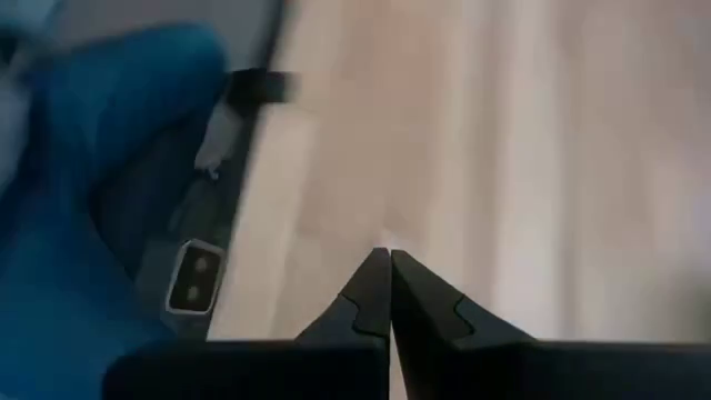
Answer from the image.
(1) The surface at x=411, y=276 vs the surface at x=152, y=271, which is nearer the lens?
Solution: The surface at x=411, y=276.
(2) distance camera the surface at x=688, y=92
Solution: 9.6 inches.
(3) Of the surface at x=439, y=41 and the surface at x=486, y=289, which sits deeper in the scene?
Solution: The surface at x=439, y=41.
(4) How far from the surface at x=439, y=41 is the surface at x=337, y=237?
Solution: 6.8 inches.
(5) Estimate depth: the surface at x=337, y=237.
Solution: 9.8 inches.
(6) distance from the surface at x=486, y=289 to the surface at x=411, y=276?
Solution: 6.3 inches.
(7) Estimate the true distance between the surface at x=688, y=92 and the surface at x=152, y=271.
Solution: 14.3 inches.
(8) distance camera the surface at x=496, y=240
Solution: 9.2 inches.
